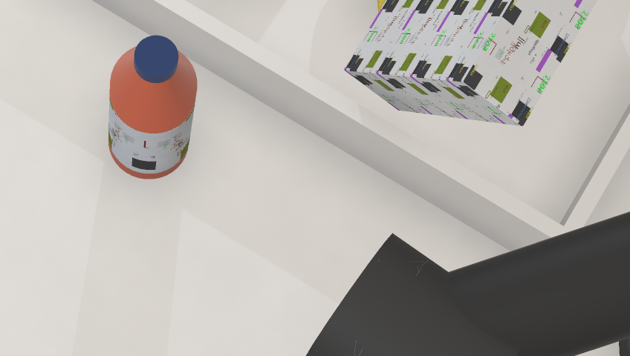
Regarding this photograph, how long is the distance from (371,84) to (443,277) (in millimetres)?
329

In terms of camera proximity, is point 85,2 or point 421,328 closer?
point 421,328

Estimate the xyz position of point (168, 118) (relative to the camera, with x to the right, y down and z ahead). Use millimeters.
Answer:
(-102, -42, 1475)

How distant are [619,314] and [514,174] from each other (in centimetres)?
39.4

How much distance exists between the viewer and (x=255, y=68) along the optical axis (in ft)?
5.16

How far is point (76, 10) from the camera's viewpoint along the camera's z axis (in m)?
1.64

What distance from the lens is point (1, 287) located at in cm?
156.7

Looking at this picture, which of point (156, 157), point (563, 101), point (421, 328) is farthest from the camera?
point (563, 101)

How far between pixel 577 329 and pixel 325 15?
0.48 meters

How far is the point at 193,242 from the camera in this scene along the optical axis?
159.2cm

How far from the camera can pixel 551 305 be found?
1.24 meters

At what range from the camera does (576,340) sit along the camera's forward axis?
125.3 cm

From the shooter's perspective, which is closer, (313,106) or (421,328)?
(421,328)

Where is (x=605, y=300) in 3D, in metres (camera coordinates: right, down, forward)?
(0.170, 0.072, 1.243)

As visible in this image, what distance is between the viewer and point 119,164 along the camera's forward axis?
5.233 feet

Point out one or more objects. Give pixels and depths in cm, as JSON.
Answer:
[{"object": "bottle", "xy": [151, 108], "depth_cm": 146.5}]

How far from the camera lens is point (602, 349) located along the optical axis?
160.1cm

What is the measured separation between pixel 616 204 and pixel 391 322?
446mm
